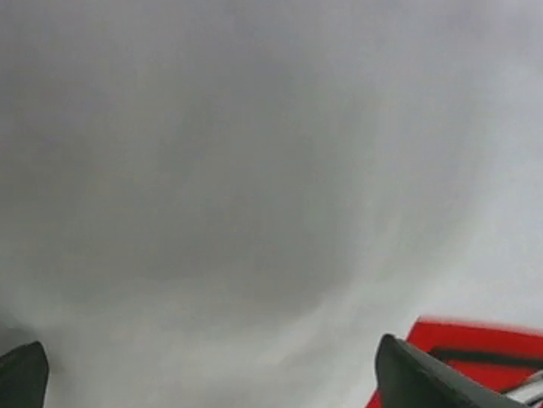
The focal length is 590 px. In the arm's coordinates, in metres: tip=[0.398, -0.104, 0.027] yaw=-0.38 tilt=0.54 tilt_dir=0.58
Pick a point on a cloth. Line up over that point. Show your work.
Cloth: pixel (197, 155)
Spot straight below the gripper: (189, 326)
Gap right in the picture ≈ 0.003 m
Gap up in the picture ≈ 0.047 m
Picture right, in the arm's axes = (cos(yaw), sin(yaw)) = (cos(-0.38), sin(-0.38)) = (0.929, -0.371)
Picture up, in the arm's axes = (-sin(yaw), cos(yaw)) = (0.371, 0.929)
Move = gap right × picture right + gap up × picture up = 0.003 × (0.929, -0.371) + 0.047 × (0.371, 0.929) = (0.020, 0.043) m
Goal = tip + move = (0.398, -0.104) + (0.020, 0.043) = (0.418, -0.061) m
Distance to move = √(0.020² + 0.043²) = 0.047 m
Lined up before moving (within 0.02 m)? 0.047 ≥ 0.02, so no
